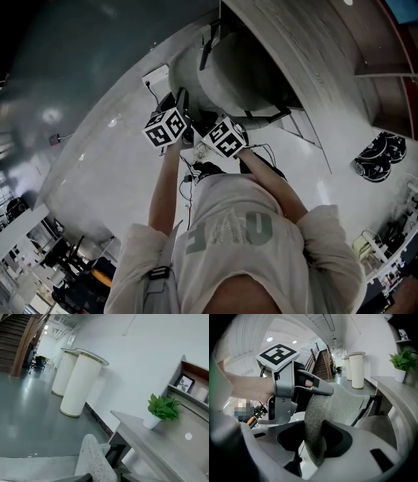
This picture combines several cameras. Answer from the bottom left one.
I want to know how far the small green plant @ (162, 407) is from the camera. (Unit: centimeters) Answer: 58.6 centimeters or so.
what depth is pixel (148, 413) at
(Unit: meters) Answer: 0.625 meters.
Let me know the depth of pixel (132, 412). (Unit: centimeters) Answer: The camera is 101.1 centimeters from pixel (132, 412).
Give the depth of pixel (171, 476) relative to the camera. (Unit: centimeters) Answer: 26.1 centimeters.
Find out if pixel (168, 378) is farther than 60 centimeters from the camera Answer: yep
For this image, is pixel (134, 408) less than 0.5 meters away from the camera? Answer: nope
